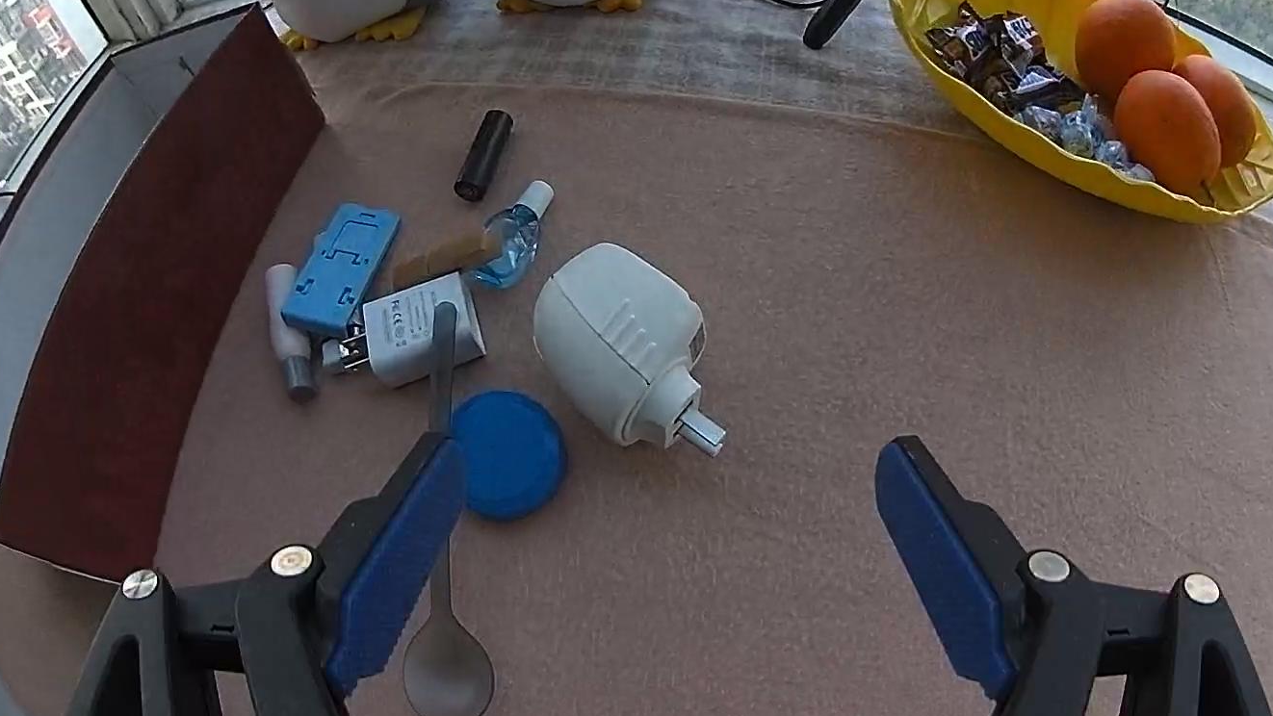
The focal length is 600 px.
Would the white charger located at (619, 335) need a longer hook than the black cylinder located at (480, 166) to pull it in to the camera? no
Which of the black cylinder located at (480, 166) or the white charger survives longer if the picture is cropped upward from its bottom? the black cylinder
Reading the photo as a north-up map, which of the white charger or the black cylinder located at (480, 166) would you reach first when walking in from its southern edge? the white charger
If both were identical tools, which would look smaller to this wrist camera, the white charger or the black cylinder located at (480, 166)? the black cylinder
